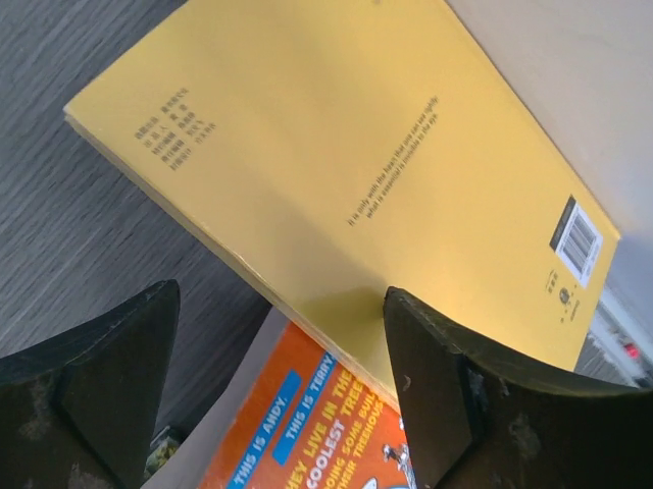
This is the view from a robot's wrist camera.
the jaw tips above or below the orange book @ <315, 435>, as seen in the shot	above
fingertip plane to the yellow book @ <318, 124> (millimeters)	45
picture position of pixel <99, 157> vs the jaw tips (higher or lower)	higher
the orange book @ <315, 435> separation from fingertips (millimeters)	51
